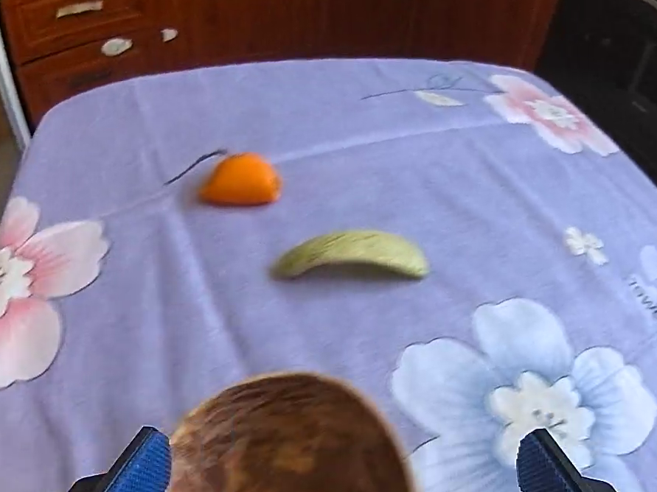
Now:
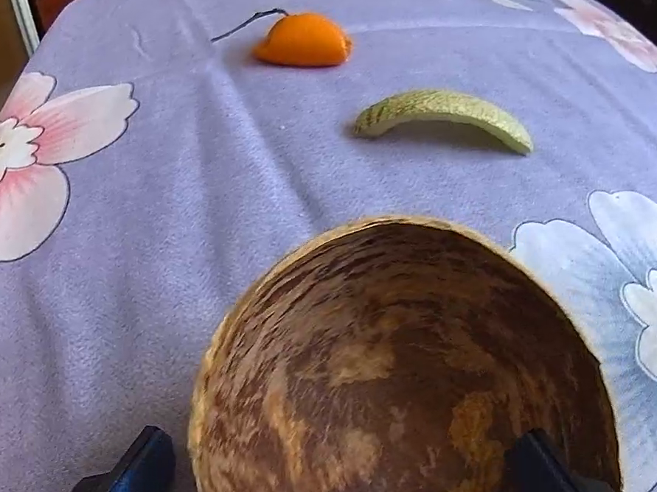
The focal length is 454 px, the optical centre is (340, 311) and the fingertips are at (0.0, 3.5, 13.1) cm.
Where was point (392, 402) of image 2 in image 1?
[285, 491]
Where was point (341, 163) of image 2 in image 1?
[265, 305]
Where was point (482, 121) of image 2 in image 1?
[378, 261]
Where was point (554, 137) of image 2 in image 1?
[451, 256]
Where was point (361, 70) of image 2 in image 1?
[287, 205]
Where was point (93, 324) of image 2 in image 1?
[91, 434]
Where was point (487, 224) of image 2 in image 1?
[375, 351]
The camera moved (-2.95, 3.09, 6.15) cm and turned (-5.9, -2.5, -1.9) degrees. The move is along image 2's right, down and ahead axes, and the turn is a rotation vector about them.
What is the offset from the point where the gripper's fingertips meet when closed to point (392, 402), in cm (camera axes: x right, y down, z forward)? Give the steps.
Same point in image 1: (285, 491)
Lens distortion: small
Corrected for the turn = (285, 491) rotated by (5.9, 2.5, 1.9) degrees = (302, 437)
Shift in x = 302 - 392 = -90 px
Pixels from centre = 302 - 340 = -38 px
Depth = (focal length · move right - pixels from centre · move ahead) / shift = (454 · (-2.95) - (-38) · 6.15) / (-90) = (-1339.3 - (-233.7)) / (-90) = -1105.6 / (-90) = 12.3 cm
Right of the camera = (x - centre x) · depth / focal length = (392 - 340) · 12.3 / 454 = 1.4 cm
Down from the camera = (y - centre y) · depth / focal length = (402 - 311) · 12.3 / 454 = 2.5 cm
Offset = (right, down, depth) - fingertips = (1.4, 2.5, 12.3) - (0.0, 3.5, 13.1) = (1.4, -1.0, -0.8) cm
Would closing now pinch that exact spot? maybe
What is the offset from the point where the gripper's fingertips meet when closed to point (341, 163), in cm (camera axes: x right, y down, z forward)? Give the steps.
Same point in image 1: (265, 305)
Lens distortion: small
Corrected for the turn = (265, 305) rotated by (5.9, 2.5, 1.9) degrees = (286, 256)
Shift in y = 256 - 163 = 93 px
Pixels from centre = 256 - 311 = -55 px
Depth = (focal length · move down - pixels from centre · move ahead) / shift = (454 · 3.09 - (-55) · 6.15) / 93 = (1402.86 - (-338.25)) / 93 = 1741.11 / 93 = 18.7 cm
Right of the camera ≈ 0.1 cm
Down from the camera ≈ -6.3 cm
Offset = (right, down, depth) - fingertips = (0.1, -6.3, 18.7) - (0.0, 3.5, 13.1) = (0.1, -9.8, 5.6) cm
Would closing now pinch that exact spot? no
